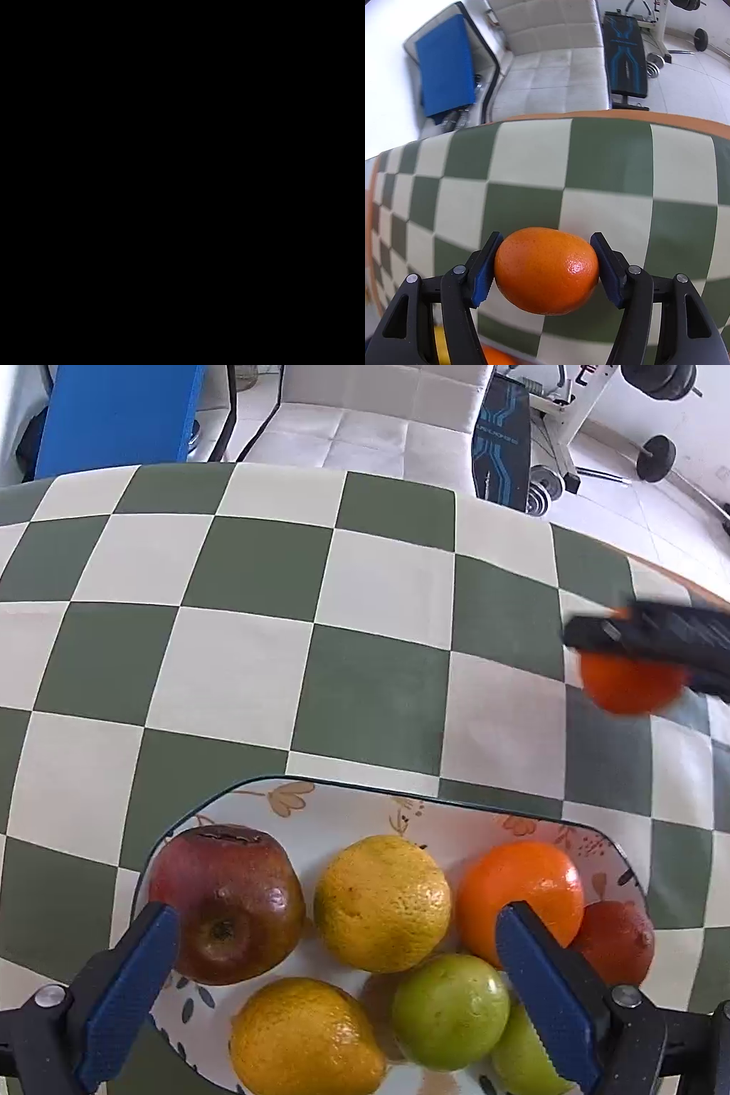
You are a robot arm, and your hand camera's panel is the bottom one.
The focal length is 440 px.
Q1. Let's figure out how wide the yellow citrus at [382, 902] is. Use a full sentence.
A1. The true width of the yellow citrus at [382, 902] is 5.4 centimeters.

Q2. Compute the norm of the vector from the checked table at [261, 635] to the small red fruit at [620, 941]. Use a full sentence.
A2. A string stretched from the checked table at [261, 635] to the small red fruit at [620, 941] would measure 23.9 centimeters.

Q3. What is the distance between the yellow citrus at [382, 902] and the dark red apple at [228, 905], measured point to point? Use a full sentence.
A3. The straight-line distance between the yellow citrus at [382, 902] and the dark red apple at [228, 905] is 5.5 centimeters.

